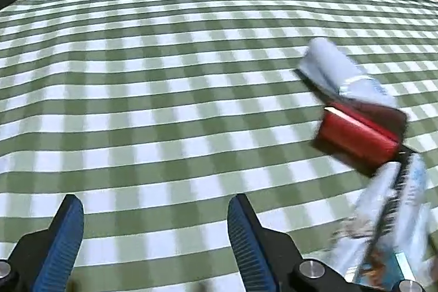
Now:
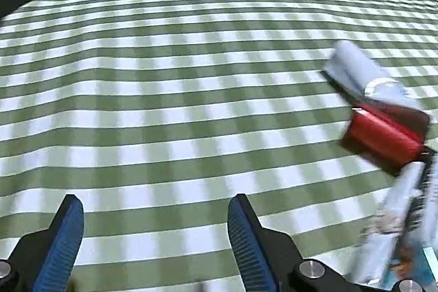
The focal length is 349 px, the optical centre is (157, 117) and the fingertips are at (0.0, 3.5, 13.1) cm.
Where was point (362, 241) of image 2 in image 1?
[331, 245]
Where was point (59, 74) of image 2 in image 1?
[30, 78]
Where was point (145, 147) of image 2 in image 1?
[110, 151]
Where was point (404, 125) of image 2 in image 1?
[379, 124]
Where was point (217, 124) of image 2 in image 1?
[184, 126]
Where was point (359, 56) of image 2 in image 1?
[335, 53]
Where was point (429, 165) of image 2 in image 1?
[405, 165]
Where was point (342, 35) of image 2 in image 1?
[319, 32]
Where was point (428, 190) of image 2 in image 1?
[403, 192]
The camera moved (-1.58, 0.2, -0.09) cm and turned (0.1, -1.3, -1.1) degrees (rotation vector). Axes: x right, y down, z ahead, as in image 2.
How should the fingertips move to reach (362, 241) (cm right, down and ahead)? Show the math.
In image 1: (331, 245)
Lens distortion: too large to triangulate
Depth by eye ≈ 15.0 cm
Right of the camera ≈ 10.7 cm
Down from the camera ≈ 6.4 cm
Offset = (right, down, depth) − fingertips = (10.7, 6.4, 15.0) − (0.0, 3.5, 13.1) = (10.7, 2.9, 1.9) cm
Between the fingers? no
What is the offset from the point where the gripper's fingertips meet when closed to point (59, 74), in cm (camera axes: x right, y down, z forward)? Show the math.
In image 1: (30, 78)
Lens distortion: too large to triangulate
Depth by eye ≈ 25.0 cm
Right of the camera ≈ -7.3 cm
Down from the camera ≈ -3.2 cm
Offset = (right, down, depth) − fingertips = (-7.3, -3.2, 25.0) − (0.0, 3.5, 13.1) = (-7.3, -6.7, 11.9) cm
Between the fingers? no
